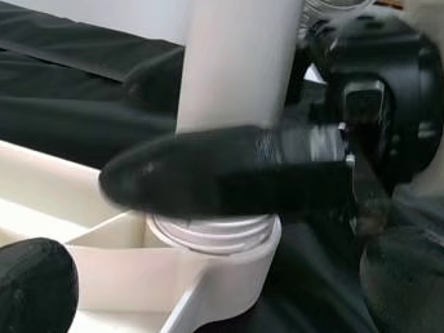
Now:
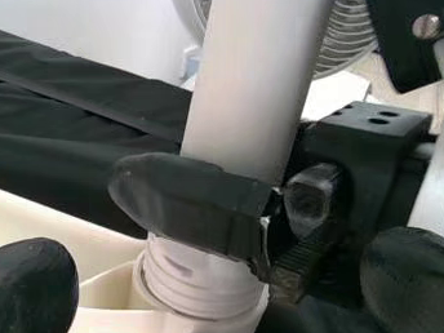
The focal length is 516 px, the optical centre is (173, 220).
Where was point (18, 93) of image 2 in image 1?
[21, 59]
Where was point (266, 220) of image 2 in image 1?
moved
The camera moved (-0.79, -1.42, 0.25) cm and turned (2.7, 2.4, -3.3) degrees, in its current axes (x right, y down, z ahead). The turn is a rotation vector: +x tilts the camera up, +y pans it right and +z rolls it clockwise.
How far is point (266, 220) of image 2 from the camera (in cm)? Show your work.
Same point in image 1: it moved, so can't triangulate
Depth by eye ≈ 14.5 cm
